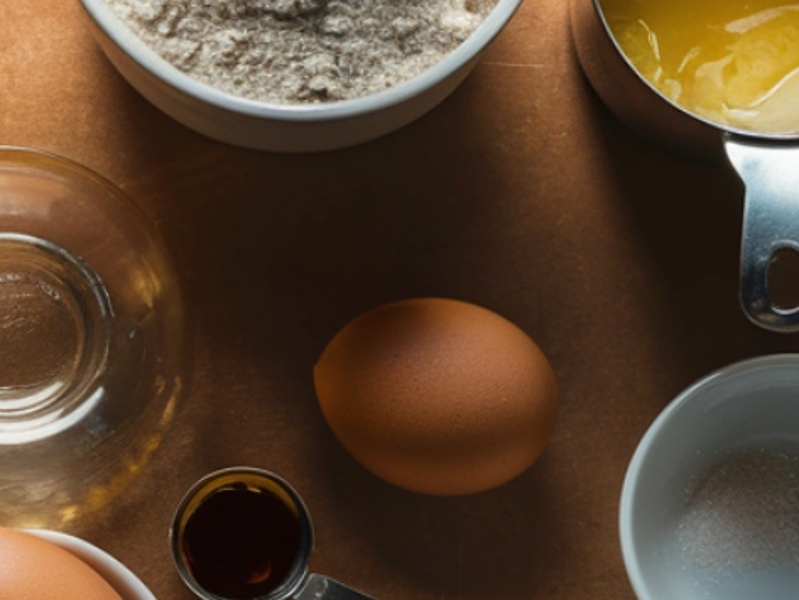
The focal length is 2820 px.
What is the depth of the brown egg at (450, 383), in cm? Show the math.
Endpoints: (315, 391), (557, 391)
Real size ≈ 5.4 cm
Size in pixels = 557 - 315 = 242 px
Distance from the camera = focal length * real size / size in pixels = 2820 * 5.4 / 242 = 62.9 cm
